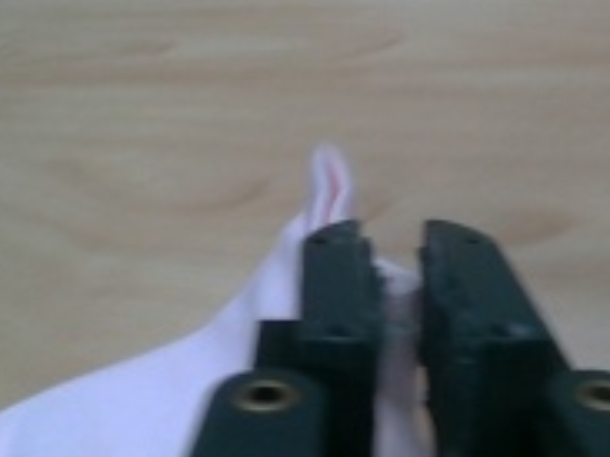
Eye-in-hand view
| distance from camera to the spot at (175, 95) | 11.0 inches |
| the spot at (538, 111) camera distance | 7.9 inches |
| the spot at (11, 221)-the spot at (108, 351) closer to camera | the spot at (108, 351) |
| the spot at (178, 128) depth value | 10.5 inches |
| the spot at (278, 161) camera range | 9.3 inches |
